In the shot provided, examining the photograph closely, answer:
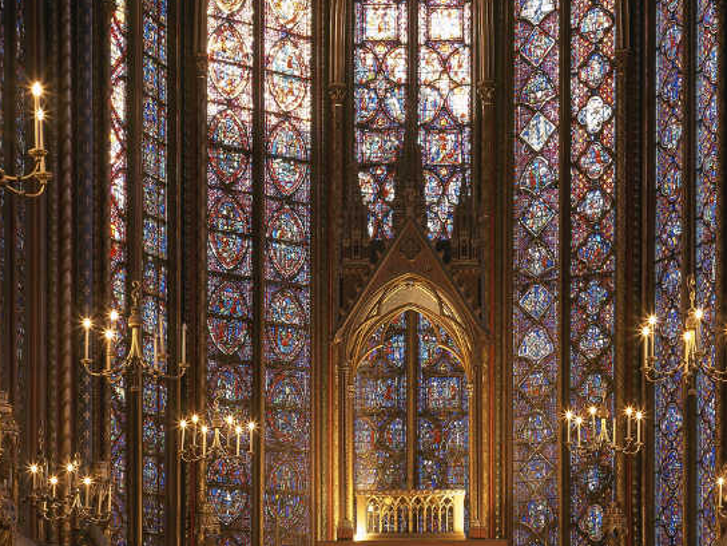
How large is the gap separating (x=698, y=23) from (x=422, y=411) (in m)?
8.35

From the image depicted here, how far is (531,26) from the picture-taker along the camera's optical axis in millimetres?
33819

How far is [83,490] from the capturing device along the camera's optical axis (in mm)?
26832

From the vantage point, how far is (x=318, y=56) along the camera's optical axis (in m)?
34.0

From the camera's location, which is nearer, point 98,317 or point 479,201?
point 98,317

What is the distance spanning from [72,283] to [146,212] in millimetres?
4079

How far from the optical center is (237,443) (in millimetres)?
29545

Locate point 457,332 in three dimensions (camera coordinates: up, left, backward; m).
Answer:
(-1.03, -1.64, -32.23)

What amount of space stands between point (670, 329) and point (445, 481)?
16.7ft

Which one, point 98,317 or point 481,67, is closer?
point 98,317

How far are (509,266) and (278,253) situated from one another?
4.12 metres

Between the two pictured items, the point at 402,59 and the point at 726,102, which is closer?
the point at 726,102

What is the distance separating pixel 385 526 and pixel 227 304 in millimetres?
4731

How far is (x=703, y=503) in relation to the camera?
2884 centimetres

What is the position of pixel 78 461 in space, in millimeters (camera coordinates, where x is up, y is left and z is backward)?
(-2535, 3851, -25108)

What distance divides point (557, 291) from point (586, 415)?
2368 mm

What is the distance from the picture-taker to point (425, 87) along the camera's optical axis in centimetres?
3420

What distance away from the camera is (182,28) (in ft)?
107

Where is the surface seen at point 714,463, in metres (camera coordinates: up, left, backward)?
(-2.89, -5.32, -28.05)

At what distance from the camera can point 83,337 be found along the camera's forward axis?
2713 centimetres

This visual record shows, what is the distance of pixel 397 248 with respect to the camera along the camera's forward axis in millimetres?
32431
